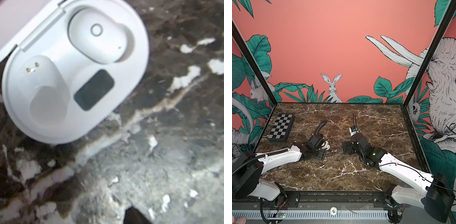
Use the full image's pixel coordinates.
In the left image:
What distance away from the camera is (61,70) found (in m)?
0.102

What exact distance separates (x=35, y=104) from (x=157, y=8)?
0.068 metres

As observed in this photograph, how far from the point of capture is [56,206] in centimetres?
12.8

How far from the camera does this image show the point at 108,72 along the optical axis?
107 mm

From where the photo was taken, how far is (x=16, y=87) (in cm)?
9.7

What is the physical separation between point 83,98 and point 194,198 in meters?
0.070

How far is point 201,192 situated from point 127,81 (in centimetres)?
6.3

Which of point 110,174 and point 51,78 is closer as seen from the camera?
point 51,78

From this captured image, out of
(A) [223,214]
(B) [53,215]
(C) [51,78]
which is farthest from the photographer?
(A) [223,214]

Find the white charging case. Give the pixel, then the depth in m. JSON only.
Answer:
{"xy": [72, 101], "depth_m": 0.104}

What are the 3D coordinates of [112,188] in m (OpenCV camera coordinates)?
(-0.002, 0.031, 0.134)

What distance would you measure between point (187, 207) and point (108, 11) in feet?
0.290

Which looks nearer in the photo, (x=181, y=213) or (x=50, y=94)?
(x=50, y=94)

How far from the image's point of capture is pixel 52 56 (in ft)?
0.329

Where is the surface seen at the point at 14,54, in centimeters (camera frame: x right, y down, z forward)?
(-3.5, -1.9, 9.6)

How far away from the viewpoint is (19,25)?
6.3 cm

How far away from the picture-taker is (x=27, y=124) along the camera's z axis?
0.333ft

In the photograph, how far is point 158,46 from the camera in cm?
13.2
